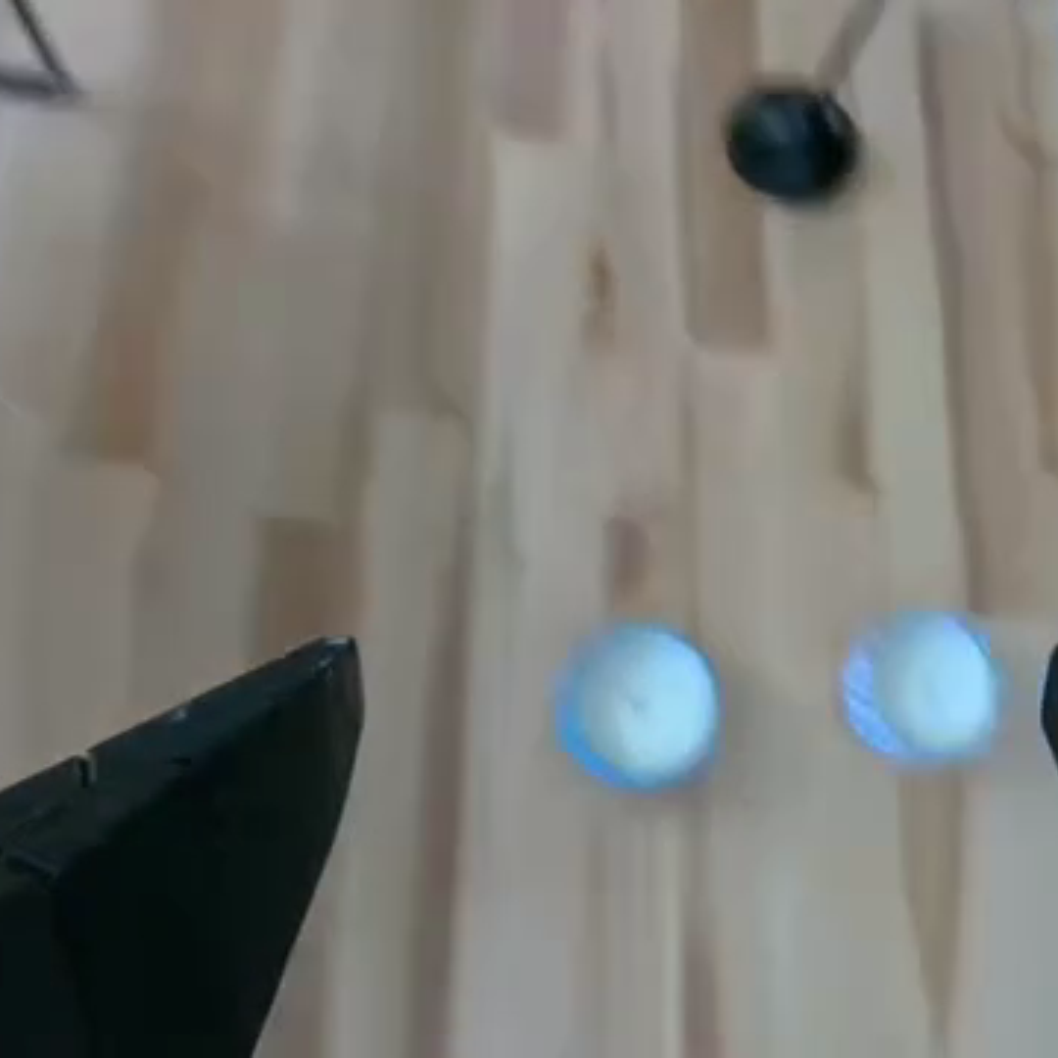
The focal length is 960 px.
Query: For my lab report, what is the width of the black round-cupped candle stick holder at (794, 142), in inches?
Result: 2.6 in
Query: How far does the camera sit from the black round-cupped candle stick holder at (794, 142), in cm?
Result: 46.3 cm
